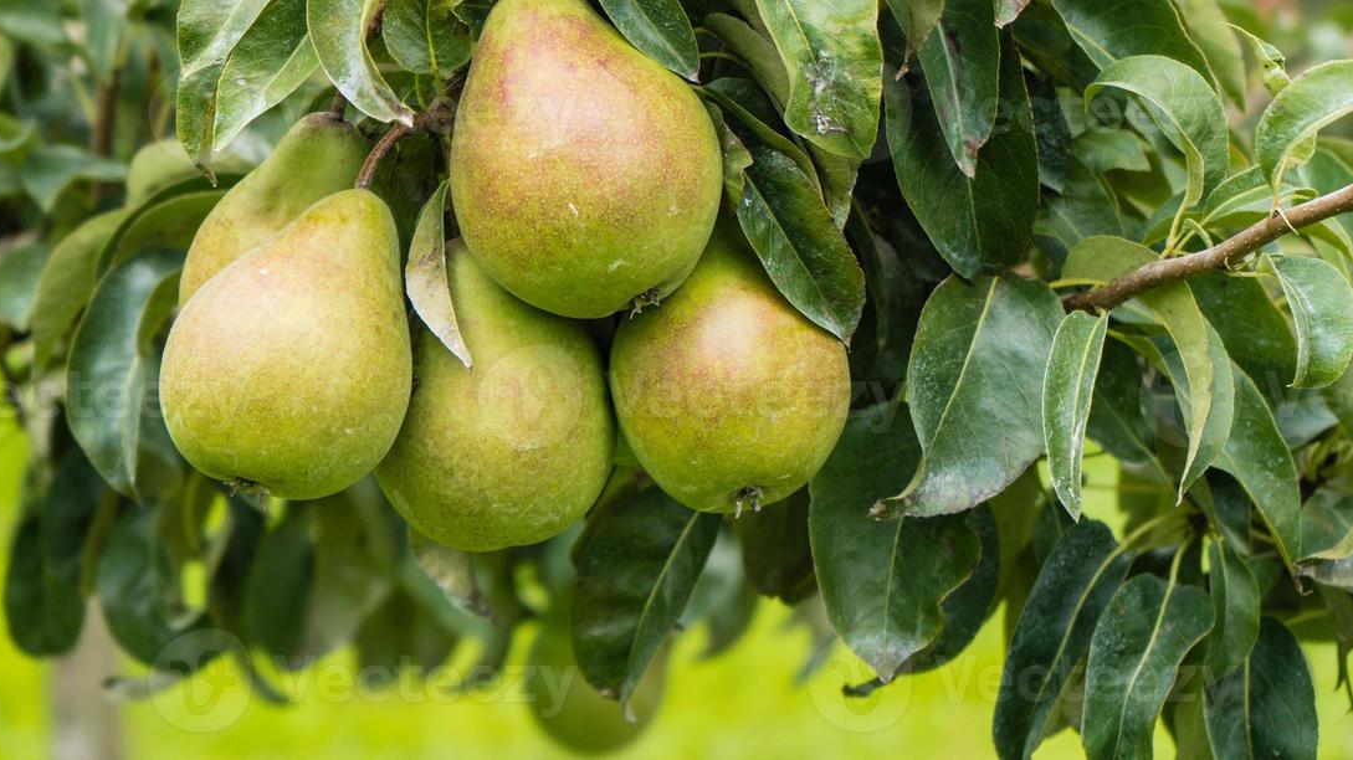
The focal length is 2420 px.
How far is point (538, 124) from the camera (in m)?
0.594
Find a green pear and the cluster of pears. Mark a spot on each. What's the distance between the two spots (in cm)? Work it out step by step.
Green pear: at (580, 158), depth: about 59.0 cm
Cluster of pears: at (522, 306), depth: about 63.0 cm
Gap across the image: about 4.2 cm
Depth gap = 63.0 - 59.0 = 4.0 cm
Distance = sqrt(gap across the image^2 + depth gap^2) = sqrt(4.2^2 + 4.0^2) = 5.8 cm
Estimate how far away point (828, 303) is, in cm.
63.0
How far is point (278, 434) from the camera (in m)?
0.593
